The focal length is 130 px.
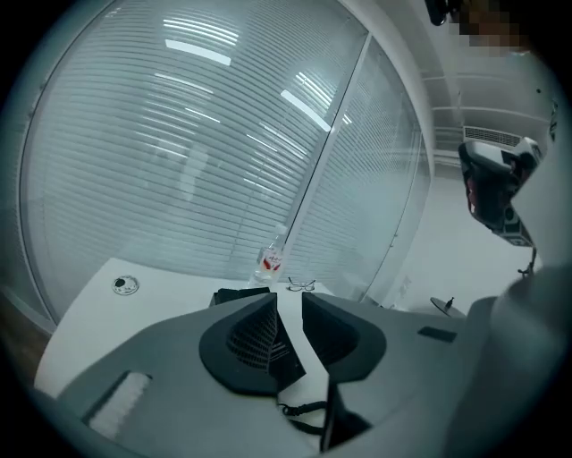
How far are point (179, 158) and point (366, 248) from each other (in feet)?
3.31

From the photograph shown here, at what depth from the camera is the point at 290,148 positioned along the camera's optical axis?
0.40m

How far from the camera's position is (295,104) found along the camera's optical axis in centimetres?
34.1

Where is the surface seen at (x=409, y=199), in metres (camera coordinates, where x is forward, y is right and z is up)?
(1.015, 1.179, 0.279)

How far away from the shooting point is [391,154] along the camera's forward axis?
67.5 cm

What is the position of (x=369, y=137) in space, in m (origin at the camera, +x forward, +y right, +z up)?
(0.539, 0.416, 0.462)

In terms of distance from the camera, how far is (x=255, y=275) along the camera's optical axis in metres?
0.35

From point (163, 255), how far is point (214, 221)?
0.19 m

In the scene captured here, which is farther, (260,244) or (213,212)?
(260,244)

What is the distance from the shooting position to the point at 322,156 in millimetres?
421

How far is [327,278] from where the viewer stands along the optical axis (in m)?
0.69

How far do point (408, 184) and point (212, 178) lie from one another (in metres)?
1.45

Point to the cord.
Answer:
(308, 407)

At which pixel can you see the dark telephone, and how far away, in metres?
[234, 294], 0.218 metres

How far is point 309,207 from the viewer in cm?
49.8

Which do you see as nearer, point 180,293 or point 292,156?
point 180,293

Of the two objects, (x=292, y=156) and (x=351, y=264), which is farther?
(x=351, y=264)

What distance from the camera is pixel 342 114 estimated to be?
0.40 m

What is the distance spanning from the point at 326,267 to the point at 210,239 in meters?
0.54
